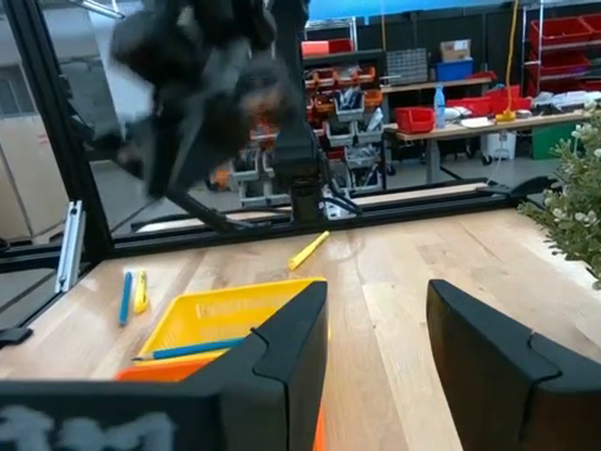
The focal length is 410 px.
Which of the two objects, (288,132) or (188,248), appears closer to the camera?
(288,132)

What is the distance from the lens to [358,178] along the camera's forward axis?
231.8 cm

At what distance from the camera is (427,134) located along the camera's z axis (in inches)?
85.86

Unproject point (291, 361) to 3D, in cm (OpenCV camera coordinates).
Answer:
(-0.1, 2.1, 6.3)

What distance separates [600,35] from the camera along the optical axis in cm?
362.5

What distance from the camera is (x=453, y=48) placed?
4263mm

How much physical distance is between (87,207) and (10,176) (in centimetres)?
346.3

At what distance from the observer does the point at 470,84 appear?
3.553 meters

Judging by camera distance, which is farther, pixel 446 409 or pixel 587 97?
pixel 587 97

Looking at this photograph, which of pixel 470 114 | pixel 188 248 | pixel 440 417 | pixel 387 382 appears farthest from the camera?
pixel 470 114

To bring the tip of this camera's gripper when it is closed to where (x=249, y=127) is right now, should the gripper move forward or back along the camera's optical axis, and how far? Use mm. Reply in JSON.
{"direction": "forward", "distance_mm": 221}

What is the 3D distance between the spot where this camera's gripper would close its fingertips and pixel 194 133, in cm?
24.4

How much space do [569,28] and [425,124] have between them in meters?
3.107

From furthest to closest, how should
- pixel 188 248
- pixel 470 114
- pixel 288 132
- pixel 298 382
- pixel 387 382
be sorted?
pixel 470 114 > pixel 188 248 > pixel 288 132 > pixel 387 382 > pixel 298 382

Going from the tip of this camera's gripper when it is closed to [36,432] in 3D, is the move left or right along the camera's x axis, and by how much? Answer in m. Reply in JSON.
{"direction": "left", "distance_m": 0.044}

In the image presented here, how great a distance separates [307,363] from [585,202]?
0.895 ft

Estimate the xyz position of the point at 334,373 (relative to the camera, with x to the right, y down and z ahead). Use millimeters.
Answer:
(31, 131, 354)

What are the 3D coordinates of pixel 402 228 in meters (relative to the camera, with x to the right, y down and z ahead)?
(0.172, 0.005, 0.666)

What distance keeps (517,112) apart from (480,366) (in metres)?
2.682

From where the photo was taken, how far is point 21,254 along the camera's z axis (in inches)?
29.00

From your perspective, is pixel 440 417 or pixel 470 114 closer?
pixel 440 417

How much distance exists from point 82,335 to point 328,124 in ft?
6.154

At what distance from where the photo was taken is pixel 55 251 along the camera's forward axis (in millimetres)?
732

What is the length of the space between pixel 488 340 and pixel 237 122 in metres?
0.286

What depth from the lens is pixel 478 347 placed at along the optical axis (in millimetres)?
71

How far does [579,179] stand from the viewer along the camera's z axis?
0.268m

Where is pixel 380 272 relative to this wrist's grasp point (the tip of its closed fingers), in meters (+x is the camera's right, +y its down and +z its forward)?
(0.085, 0.043, 0.418)
